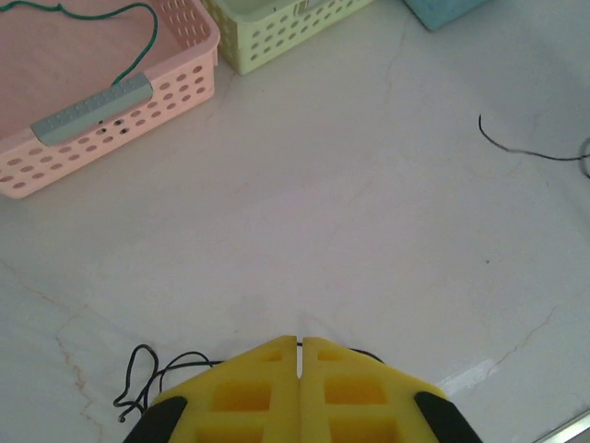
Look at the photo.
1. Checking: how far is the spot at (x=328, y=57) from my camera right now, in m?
Its depth is about 0.367 meters.
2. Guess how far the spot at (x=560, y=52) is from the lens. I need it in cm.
Its depth is about 41.0 centimeters.
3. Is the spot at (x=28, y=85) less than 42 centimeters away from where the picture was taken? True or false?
True.
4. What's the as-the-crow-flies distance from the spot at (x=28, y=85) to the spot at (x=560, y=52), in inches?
roughly 21.7 inches
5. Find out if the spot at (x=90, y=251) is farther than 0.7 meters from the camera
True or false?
False.
